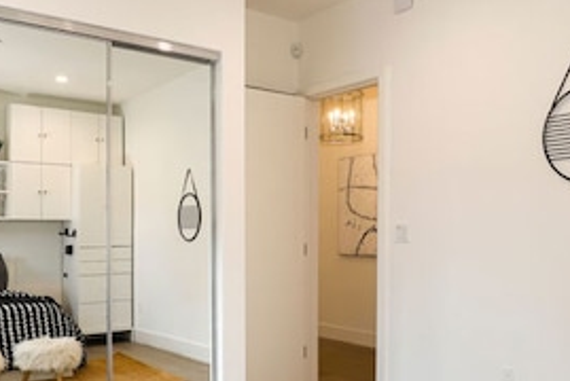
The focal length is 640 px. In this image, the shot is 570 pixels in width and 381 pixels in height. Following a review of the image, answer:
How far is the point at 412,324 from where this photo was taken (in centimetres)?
401

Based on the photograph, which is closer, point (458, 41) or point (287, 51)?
point (458, 41)

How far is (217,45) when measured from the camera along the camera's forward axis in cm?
384

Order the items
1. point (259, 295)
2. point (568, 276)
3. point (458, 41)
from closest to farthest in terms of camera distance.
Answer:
point (568, 276)
point (458, 41)
point (259, 295)

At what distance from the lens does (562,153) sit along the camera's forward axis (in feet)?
10.5

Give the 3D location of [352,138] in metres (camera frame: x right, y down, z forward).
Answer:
(0.76, -0.55, 7.03)

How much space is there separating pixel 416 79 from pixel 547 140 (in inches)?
41.4

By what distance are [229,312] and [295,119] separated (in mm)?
1722

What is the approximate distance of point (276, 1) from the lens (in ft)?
15.5

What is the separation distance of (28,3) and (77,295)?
4.79 ft

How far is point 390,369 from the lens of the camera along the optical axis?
413cm

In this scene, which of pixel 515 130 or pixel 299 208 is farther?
pixel 299 208

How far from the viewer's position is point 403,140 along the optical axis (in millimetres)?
4135

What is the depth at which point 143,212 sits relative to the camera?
361cm

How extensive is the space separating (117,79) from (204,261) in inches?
43.6

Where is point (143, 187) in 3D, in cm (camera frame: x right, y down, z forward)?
(-76, -1, 360)

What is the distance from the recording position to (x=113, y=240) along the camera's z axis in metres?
3.54

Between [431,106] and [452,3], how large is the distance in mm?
618

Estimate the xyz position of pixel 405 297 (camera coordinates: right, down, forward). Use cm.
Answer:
(79, 70, 407)

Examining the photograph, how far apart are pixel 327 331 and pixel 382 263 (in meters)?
3.32

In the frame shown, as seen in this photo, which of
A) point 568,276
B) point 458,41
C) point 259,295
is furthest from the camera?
point 259,295

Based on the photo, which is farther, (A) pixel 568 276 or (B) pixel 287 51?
(B) pixel 287 51

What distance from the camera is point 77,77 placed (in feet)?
11.3
